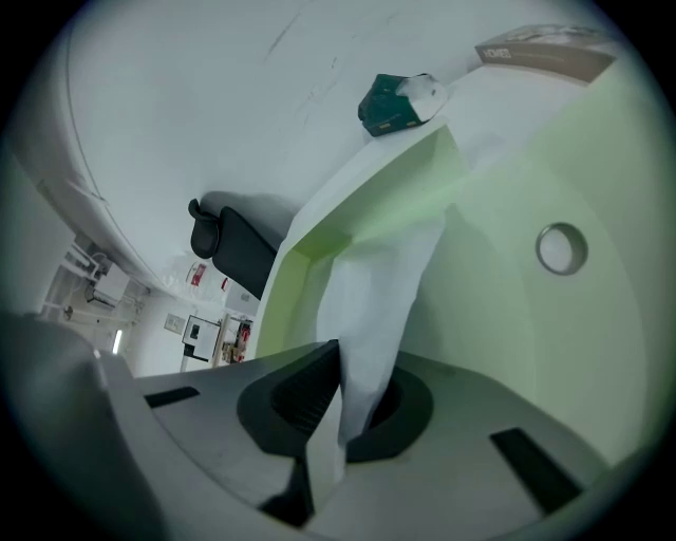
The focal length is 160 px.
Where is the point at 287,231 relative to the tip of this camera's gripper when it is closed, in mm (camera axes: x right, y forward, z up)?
(-226, 567, 206)

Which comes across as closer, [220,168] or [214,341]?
[220,168]

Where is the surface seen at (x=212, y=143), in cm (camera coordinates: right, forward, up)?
(-39.2, 33.7, 37.9)

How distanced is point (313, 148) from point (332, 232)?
0.349 m

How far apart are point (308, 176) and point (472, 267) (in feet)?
1.581

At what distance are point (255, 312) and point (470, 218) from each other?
135.1 centimetres

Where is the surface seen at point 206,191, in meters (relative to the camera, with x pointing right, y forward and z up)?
(-0.541, 0.497, 0.302)

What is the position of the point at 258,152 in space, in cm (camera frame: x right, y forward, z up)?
(-24.1, 37.9, 33.3)

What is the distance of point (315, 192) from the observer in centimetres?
48.9

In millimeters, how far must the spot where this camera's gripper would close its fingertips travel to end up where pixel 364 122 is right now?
392

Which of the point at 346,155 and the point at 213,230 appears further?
the point at 213,230

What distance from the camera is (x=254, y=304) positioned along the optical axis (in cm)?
114.9

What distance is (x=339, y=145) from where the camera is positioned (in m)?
0.351

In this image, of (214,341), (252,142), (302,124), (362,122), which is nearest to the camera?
(362,122)

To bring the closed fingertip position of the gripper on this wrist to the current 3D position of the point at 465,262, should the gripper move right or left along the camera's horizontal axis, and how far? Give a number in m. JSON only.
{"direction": "right", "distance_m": 0.090}

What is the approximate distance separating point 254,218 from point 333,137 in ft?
1.521

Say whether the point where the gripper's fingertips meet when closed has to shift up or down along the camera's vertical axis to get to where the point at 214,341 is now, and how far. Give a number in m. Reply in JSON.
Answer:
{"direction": "down", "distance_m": 0.952}

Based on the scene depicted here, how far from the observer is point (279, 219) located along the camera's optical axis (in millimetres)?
611

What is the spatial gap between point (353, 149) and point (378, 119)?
0.135m

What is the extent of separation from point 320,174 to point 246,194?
30.1 cm

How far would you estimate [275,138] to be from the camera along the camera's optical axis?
345mm

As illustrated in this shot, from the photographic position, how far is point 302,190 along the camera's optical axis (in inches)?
19.21

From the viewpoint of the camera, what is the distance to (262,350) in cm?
13.6

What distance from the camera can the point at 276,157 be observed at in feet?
1.291

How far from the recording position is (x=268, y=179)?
45.7cm

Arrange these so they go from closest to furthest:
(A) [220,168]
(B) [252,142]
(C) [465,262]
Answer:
(C) [465,262], (B) [252,142], (A) [220,168]

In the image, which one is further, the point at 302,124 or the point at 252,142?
the point at 252,142
